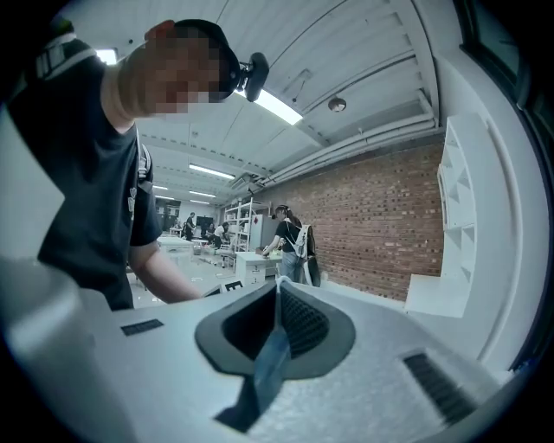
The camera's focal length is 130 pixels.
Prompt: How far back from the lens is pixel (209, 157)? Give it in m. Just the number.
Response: 2.83

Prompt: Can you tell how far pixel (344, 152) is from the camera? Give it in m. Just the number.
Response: 1.86

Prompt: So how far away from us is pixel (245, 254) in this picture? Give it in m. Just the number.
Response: 2.09

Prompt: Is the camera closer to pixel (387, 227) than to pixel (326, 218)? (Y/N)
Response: Y

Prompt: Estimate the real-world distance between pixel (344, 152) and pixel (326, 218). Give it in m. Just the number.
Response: 1.18

